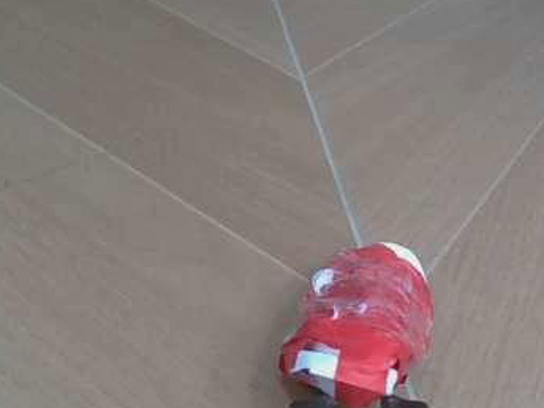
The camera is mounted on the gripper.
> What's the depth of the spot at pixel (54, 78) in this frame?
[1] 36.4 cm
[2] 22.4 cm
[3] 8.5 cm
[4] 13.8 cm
1
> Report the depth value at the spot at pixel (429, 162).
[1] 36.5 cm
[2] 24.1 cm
1
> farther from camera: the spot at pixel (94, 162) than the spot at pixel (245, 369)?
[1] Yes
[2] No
1
